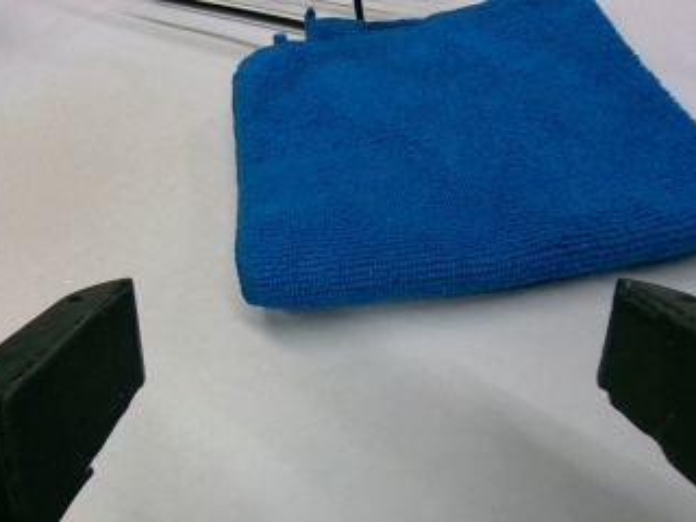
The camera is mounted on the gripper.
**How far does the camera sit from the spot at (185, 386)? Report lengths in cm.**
14.9

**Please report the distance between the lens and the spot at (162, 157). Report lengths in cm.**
22.5

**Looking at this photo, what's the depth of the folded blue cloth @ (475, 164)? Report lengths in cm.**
17.4

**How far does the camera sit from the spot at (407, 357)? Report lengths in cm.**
14.3

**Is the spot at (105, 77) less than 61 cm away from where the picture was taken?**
Yes

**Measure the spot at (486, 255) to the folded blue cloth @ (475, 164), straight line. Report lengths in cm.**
4.3

